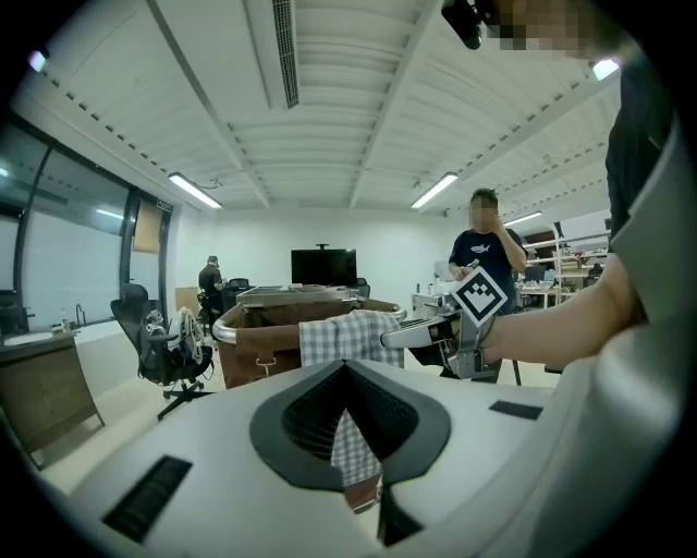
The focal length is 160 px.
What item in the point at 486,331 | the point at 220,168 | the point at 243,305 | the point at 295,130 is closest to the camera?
the point at 486,331

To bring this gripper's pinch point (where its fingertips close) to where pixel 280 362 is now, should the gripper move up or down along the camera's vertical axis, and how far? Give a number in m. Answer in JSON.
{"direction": "down", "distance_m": 0.079}

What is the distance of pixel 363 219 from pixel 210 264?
10.097 feet

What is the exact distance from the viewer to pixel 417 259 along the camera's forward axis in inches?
146.01

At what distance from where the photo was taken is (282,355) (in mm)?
234

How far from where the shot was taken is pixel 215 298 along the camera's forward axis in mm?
2095

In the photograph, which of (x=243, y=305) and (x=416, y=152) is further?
(x=416, y=152)

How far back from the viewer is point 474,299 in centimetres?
17.4

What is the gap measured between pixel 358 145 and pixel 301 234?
2038mm

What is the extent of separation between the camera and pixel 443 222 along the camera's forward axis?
389.9 cm

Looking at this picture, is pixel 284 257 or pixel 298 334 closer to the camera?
pixel 298 334

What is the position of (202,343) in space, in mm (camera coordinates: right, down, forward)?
(-1253, 561, 1082)

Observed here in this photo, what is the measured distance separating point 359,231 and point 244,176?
2414 mm

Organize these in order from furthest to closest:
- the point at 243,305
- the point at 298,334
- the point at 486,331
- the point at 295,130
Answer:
the point at 295,130, the point at 243,305, the point at 298,334, the point at 486,331

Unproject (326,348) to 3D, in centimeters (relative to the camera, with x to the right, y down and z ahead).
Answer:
(-3.3, 10.4, 23.4)

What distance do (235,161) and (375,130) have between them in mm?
1808

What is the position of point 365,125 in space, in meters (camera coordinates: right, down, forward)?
(0.203, -1.789, 1.506)

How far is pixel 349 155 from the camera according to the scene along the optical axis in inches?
80.89

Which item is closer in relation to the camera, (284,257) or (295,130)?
(295,130)

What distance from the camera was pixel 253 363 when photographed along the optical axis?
0.222 metres

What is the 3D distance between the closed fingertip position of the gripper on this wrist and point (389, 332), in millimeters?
137

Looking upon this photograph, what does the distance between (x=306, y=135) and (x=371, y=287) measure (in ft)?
9.511

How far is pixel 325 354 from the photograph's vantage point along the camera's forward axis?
232 millimetres

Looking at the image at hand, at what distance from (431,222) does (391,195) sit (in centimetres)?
138.3

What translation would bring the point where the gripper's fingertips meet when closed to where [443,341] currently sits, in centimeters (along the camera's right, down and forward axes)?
(13.1, 3.8, 10.0)

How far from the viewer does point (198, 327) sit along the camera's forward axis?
109.6 centimetres

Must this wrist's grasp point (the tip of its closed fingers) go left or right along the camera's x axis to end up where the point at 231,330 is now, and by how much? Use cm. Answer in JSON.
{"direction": "left", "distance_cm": 18.9}
